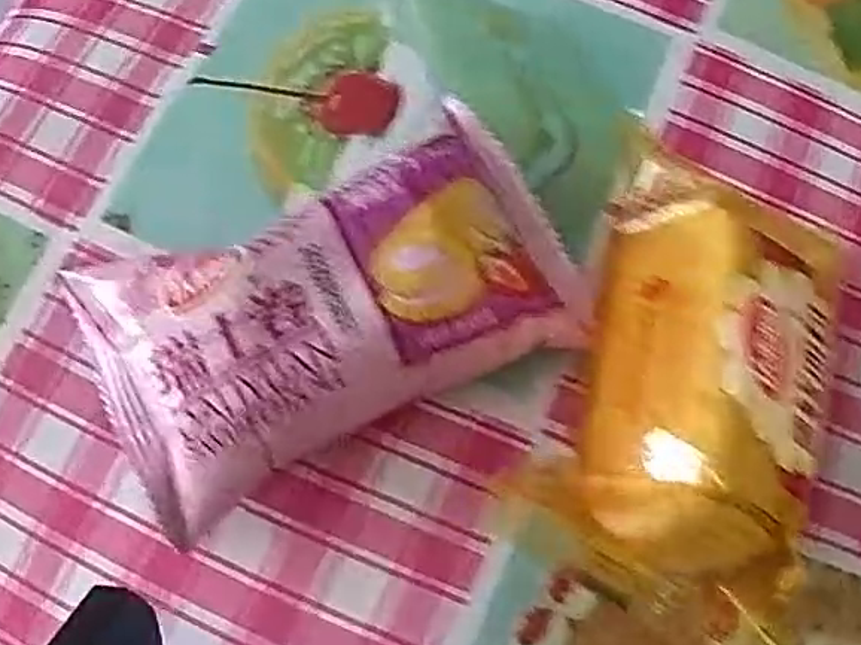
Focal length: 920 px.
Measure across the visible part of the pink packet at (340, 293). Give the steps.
Actual size ≈ 10.2 cm
Edges: (109, 415), (530, 195)
Size in the image = √((530 - 109)² + (415 - 195)²) = 475 px
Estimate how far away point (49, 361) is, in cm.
19.7
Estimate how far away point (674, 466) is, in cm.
16.0
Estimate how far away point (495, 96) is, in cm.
23.6
